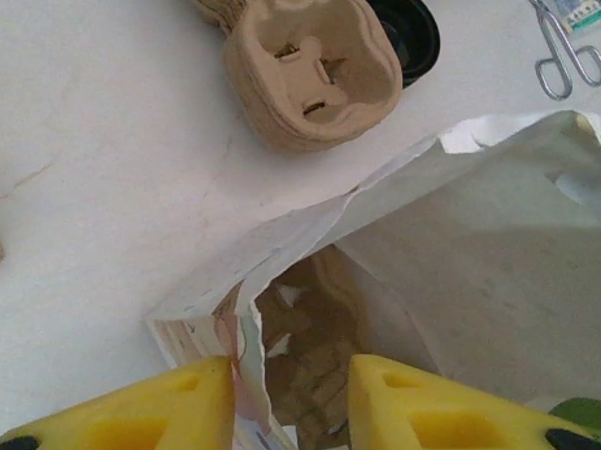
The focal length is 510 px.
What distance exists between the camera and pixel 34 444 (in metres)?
0.063

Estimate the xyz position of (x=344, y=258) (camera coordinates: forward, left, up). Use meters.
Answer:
(0.343, -0.029, -0.022)

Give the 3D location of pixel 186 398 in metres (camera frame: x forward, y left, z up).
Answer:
(0.075, 0.017, -0.025)

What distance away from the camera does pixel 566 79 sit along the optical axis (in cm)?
54.2

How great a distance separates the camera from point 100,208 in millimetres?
328

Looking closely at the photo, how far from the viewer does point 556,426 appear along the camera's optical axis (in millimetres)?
68

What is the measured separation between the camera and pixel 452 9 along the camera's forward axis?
498 millimetres

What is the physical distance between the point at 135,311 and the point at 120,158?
0.336 ft

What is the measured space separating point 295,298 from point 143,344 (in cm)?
10.1

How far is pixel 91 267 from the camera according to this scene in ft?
1.045

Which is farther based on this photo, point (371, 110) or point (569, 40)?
point (569, 40)

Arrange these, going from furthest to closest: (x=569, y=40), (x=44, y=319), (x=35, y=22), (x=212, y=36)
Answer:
1. (x=569, y=40)
2. (x=212, y=36)
3. (x=35, y=22)
4. (x=44, y=319)

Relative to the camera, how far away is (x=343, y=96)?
1.221 feet

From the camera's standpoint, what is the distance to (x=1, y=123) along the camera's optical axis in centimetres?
31.3

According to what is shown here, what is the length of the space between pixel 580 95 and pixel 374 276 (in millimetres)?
369

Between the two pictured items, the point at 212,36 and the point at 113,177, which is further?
the point at 212,36

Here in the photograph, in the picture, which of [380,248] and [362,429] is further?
[380,248]

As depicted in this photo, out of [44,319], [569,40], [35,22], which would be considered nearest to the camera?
[44,319]

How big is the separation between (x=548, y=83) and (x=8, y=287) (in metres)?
0.525

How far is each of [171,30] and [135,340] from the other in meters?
0.226

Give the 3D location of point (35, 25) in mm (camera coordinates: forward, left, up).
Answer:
(334, 182, 137)

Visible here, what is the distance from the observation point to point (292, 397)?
0.324 m

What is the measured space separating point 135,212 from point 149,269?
3.9cm
